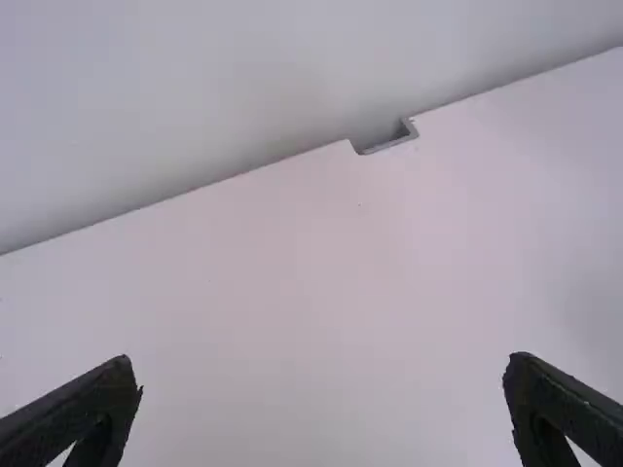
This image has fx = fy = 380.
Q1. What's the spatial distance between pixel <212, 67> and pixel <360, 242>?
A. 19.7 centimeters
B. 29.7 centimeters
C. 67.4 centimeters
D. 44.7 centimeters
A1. A.

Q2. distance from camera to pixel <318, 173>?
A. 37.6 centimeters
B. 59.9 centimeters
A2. A.

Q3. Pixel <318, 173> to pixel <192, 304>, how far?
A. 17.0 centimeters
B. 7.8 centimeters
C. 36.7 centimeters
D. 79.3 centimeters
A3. A.

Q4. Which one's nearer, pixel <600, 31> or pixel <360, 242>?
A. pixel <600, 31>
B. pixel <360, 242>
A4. B.

